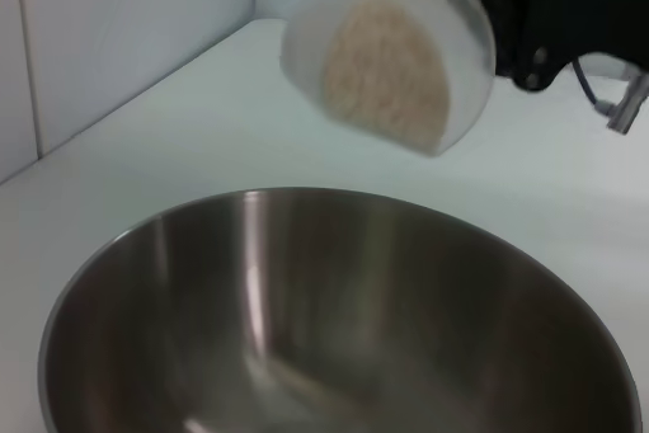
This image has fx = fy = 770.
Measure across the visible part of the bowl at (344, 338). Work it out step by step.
Physical span ≈ 21.8 cm
Edges: (42, 345), (617, 345)
Span in pixels = 617 - 42 = 575 px
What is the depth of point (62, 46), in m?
0.591
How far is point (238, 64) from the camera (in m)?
0.778
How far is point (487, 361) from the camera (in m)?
0.365
